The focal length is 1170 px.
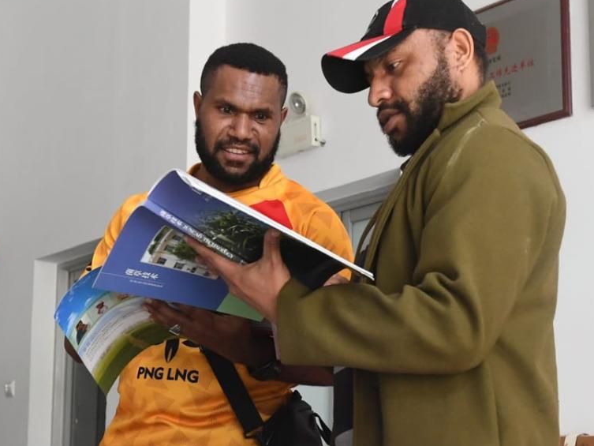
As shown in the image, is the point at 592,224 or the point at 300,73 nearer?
the point at 592,224

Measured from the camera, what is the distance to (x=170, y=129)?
499 centimetres

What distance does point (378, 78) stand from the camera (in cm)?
167

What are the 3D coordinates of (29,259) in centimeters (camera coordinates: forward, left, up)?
(599, 136, -19)

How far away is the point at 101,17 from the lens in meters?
5.68

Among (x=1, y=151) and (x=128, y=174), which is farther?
(x=1, y=151)

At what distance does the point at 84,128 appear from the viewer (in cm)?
570

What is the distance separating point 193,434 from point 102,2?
4.18 meters

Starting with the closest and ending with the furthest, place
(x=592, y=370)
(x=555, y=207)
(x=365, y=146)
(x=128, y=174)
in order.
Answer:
(x=555, y=207) → (x=592, y=370) → (x=365, y=146) → (x=128, y=174)

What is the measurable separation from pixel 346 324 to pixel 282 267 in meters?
0.14

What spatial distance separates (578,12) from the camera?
3.39 metres

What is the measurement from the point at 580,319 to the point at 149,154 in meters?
2.42

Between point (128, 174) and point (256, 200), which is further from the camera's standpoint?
point (128, 174)

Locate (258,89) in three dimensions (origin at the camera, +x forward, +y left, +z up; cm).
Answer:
(211, 7, 24)

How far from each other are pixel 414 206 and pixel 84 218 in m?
4.27

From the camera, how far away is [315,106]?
437 centimetres

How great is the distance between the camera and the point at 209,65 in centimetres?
218

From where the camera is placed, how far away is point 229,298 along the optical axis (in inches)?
64.9

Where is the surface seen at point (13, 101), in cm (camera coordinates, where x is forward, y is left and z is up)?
(641, 154, 66)

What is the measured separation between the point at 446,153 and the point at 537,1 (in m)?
2.17

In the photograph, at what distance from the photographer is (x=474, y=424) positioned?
1345mm

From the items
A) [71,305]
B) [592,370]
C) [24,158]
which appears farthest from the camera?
[24,158]

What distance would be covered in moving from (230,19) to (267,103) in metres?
2.96
